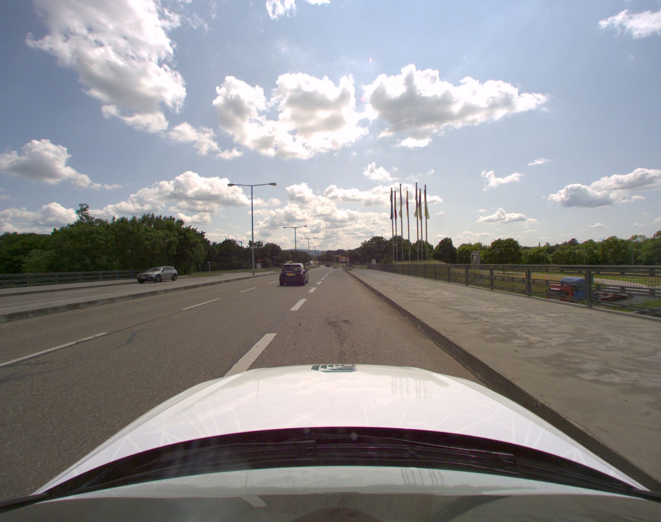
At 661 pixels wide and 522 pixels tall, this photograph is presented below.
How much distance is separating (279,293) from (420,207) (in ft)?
212

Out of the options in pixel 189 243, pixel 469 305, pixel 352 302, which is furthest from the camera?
pixel 189 243

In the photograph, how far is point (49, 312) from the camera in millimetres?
8197

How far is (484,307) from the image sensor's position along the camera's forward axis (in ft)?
23.5

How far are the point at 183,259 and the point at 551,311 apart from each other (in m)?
50.0

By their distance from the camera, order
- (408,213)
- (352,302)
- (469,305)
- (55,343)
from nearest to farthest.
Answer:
(55,343) < (469,305) < (352,302) < (408,213)

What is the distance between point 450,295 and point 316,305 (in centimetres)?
479

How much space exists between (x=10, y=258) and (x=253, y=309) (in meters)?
78.7

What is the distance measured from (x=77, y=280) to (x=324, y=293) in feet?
104

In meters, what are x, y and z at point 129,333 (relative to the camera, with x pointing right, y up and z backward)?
(-4.29, -1.53, -5.87)

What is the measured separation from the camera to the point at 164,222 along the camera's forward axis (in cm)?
4039

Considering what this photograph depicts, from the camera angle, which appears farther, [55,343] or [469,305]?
[469,305]

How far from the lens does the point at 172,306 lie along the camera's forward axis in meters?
9.39

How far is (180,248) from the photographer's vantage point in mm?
43538

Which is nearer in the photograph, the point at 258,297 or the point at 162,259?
the point at 258,297

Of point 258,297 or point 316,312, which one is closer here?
point 316,312

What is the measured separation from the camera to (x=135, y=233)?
36.2 m

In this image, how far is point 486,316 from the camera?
610 centimetres

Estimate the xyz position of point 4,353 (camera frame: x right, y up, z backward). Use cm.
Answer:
(-542, -151, -455)

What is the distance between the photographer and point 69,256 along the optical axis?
32270 mm

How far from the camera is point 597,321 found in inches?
208

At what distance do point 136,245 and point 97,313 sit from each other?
32.5m

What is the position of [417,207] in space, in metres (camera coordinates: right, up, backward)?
(20.49, 12.34, -64.42)
